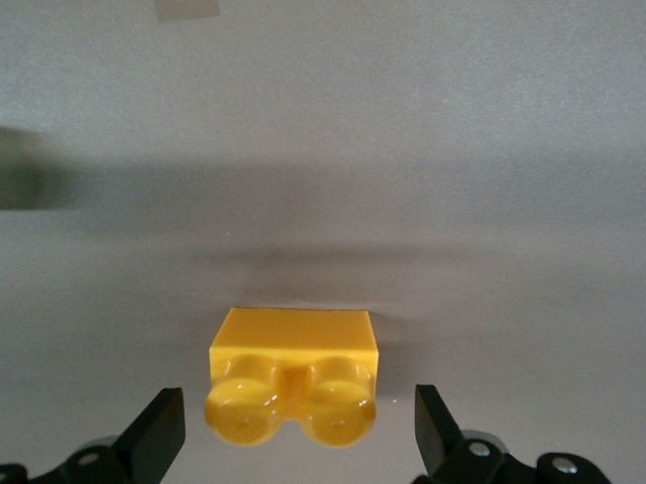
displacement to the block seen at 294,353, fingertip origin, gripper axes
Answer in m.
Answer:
0.002 meters to the left, 0.023 meters up, 0.013 meters back
